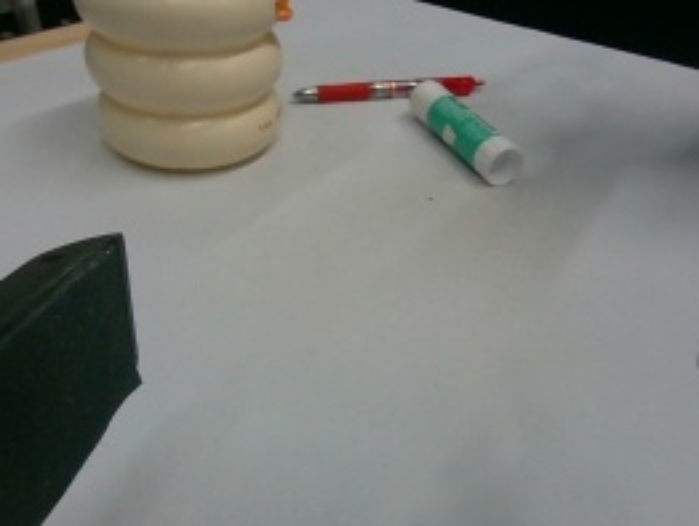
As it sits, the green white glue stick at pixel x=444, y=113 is 2.6cm tall.
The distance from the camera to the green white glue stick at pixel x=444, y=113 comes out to 35.7cm.
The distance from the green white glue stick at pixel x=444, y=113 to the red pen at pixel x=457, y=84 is 8.8cm.
